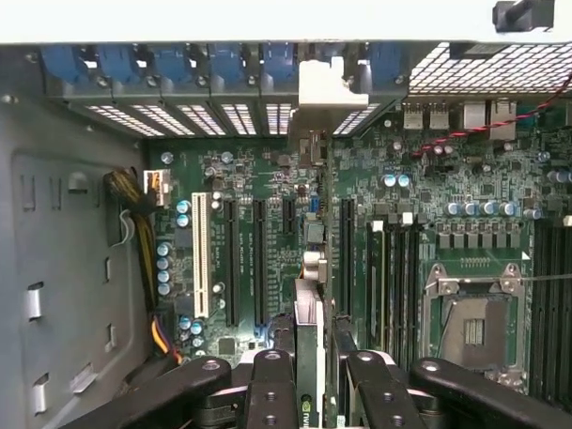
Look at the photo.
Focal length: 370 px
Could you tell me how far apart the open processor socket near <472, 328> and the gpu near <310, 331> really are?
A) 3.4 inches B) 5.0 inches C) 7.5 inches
C) 7.5 inches
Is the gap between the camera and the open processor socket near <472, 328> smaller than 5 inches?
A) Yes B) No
B) No
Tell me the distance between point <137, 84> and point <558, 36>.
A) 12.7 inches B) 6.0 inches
B) 6.0 inches
